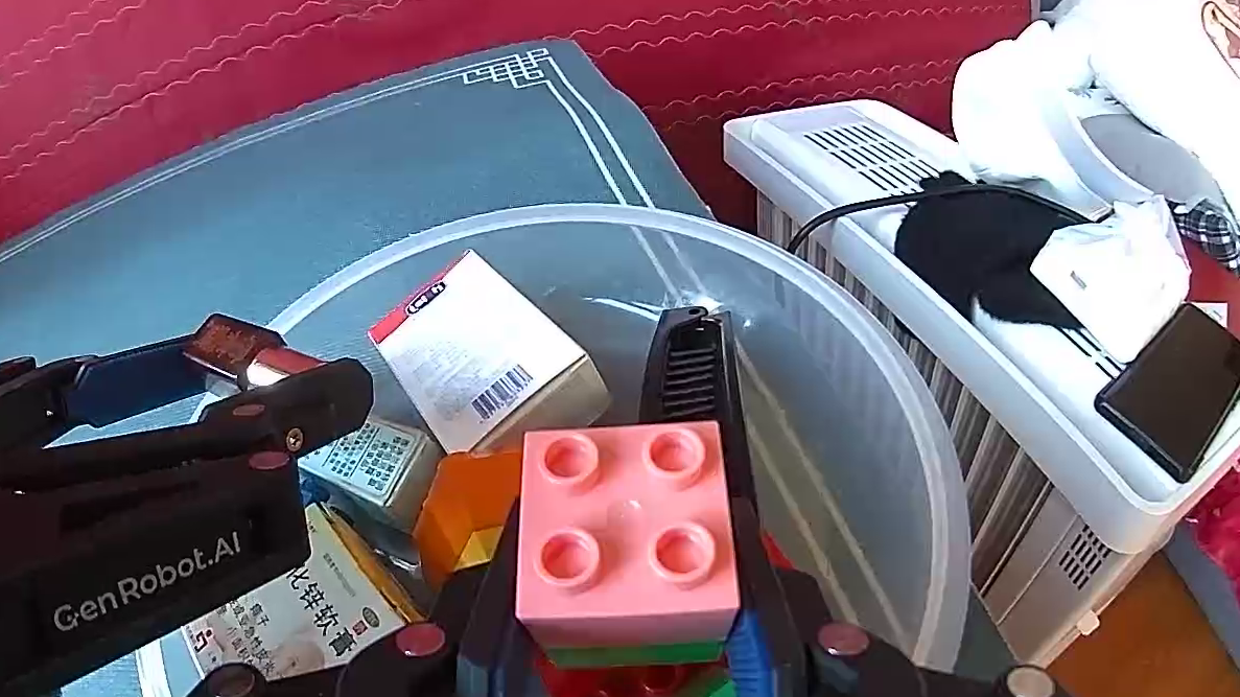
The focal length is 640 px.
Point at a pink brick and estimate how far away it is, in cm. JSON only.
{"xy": [631, 529], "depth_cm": 9.1}
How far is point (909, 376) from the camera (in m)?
0.16
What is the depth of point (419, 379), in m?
0.19
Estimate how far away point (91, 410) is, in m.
0.13
